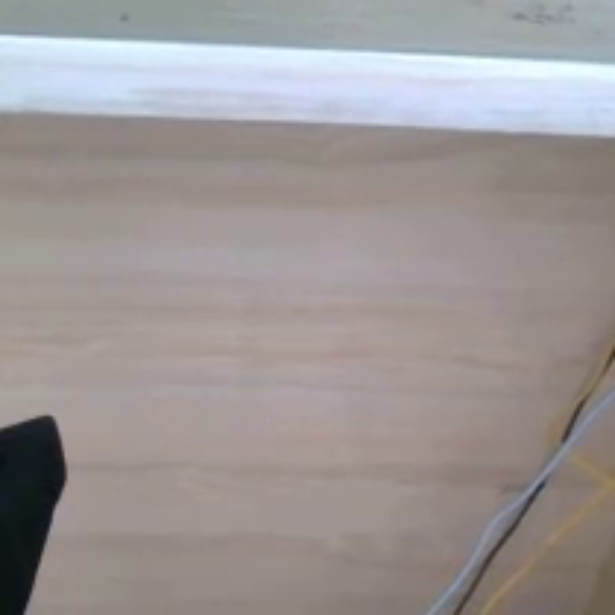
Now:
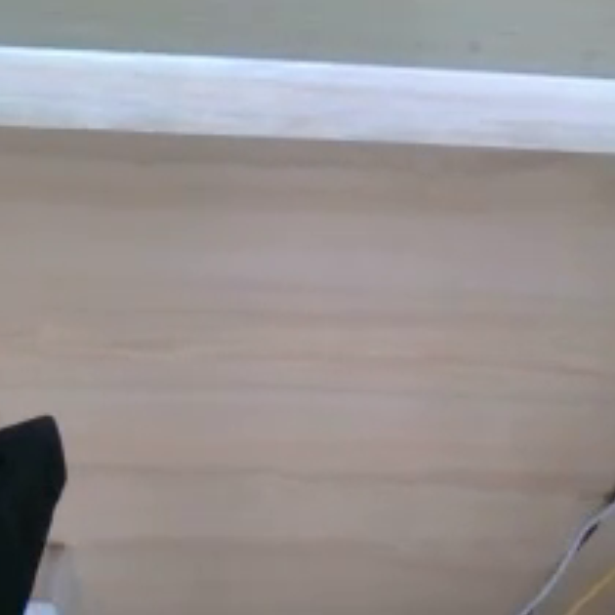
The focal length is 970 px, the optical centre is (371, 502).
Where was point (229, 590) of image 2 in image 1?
[158, 585]
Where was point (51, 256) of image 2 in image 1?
out of view
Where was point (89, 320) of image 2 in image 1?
out of view
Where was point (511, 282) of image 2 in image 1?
[414, 274]
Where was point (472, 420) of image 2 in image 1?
[387, 412]
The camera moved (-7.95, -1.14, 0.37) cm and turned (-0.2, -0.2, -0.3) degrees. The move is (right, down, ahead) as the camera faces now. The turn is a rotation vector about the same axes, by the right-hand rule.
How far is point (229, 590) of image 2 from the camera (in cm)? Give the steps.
Match in image 1: (158, 585)
Lens distortion: small
Without the rotation = (158, 585) rotated by (0.2, 0.2, 0.3) degrees = (161, 580)
Disparity in x = 161 − 229 = -68 px
Pixels from centre = 161 − 371 = -210 px
Depth = (focal length × move right − pixels from centre × move ahead) ÷ disparity = (970 × (-7.95) − (-210) × 0.37) ÷ (-68) = (-7711.5 − (-77.7)) ÷ (-68) = -7633.8 ÷ (-68) = 112.3 cm
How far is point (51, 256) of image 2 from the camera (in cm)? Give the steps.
Match in image 1: out of view, so can't triangulate
Depth ≈ 79.5 cm
